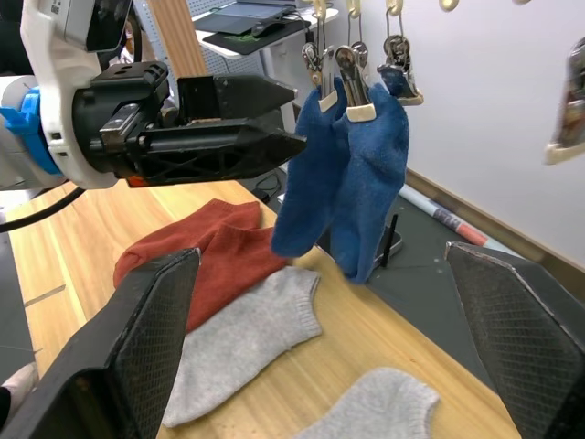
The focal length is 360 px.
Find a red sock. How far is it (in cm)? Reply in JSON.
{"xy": [196, 230], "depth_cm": 44.1}
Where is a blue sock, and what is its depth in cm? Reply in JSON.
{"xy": [375, 176], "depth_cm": 27.8}
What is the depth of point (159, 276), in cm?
7.7
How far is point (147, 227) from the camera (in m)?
0.487
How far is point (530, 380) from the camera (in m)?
0.069
